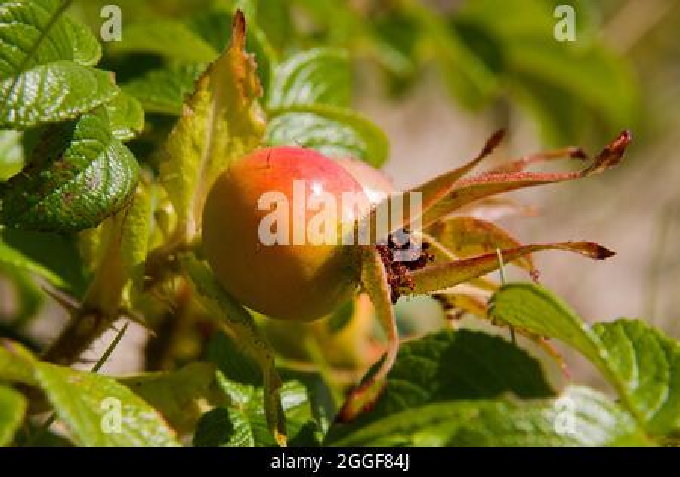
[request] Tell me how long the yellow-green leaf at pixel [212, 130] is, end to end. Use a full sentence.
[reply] The object referred to as the yellow-green leaf at pixel [212, 130] is roughly 31 mm long.
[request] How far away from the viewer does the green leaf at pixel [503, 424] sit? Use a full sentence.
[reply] Measured from the camera, the green leaf at pixel [503, 424] is 189 mm away.
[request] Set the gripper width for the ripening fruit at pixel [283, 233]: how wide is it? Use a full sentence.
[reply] From the image, the width of the ripening fruit at pixel [283, 233] is estimated at 23 mm.
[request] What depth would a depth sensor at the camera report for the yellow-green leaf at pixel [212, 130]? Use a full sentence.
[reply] The camera sees the yellow-green leaf at pixel [212, 130] at a depth of 218 mm.
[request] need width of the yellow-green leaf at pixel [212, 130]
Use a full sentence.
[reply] To fit around the yellow-green leaf at pixel [212, 130], the fingers should spread 12 mm.
